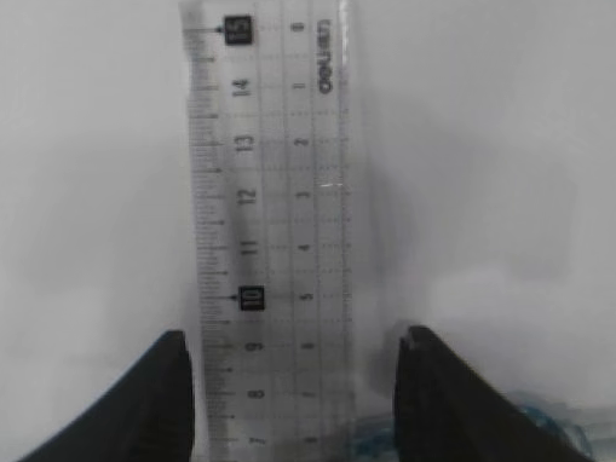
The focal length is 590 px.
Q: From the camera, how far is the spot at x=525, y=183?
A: roughly 11.4 cm
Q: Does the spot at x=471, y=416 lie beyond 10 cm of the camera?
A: no
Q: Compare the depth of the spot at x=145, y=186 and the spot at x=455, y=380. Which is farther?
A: the spot at x=145, y=186
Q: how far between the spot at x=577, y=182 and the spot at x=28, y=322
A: roughly 11.4 cm
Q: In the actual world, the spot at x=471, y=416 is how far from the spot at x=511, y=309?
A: roughly 4.2 cm
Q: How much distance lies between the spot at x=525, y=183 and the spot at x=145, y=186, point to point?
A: roughly 7.3 cm
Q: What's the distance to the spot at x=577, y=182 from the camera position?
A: roughly 11.3 cm
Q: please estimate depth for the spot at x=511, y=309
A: roughly 12.2 cm
